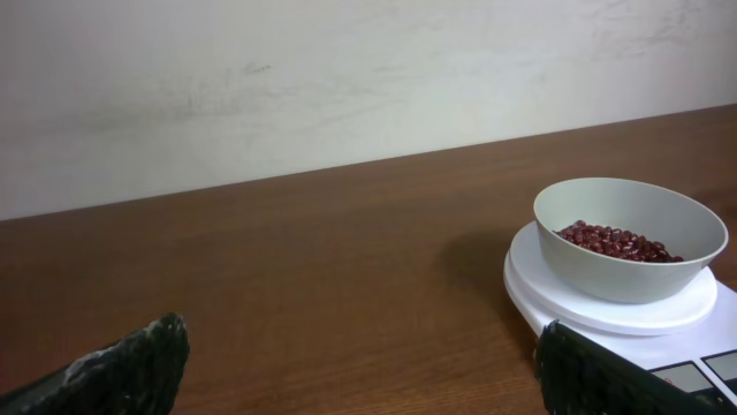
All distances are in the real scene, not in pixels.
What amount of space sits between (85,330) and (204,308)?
11.2cm

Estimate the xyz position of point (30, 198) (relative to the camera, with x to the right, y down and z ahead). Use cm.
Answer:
(-54.3, -1.5, 59.3)

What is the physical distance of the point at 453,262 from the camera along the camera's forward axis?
38.4 cm

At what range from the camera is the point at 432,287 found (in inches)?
13.99

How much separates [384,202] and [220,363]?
0.930ft

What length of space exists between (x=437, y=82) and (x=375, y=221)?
0.271 metres

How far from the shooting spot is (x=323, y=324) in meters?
0.331

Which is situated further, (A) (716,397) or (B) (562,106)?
(B) (562,106)

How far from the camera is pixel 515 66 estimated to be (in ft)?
1.969

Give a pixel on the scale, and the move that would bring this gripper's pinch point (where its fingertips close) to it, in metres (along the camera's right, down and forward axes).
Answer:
(610, 309), offset (0.169, 0.037, 0.163)

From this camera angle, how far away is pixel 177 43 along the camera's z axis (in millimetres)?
520

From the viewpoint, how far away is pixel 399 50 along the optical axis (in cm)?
56.4

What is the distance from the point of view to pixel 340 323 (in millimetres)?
328

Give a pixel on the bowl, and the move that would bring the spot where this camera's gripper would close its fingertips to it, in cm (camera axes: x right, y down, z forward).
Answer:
(629, 236), offset (21.0, -1.1, 20.3)

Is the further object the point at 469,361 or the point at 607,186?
the point at 607,186

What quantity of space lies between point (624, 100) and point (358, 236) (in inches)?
21.99

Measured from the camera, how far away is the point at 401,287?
1.181 ft

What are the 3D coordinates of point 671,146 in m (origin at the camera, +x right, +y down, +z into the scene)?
(0.460, -0.093, 0.562)

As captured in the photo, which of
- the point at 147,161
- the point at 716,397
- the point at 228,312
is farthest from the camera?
the point at 147,161
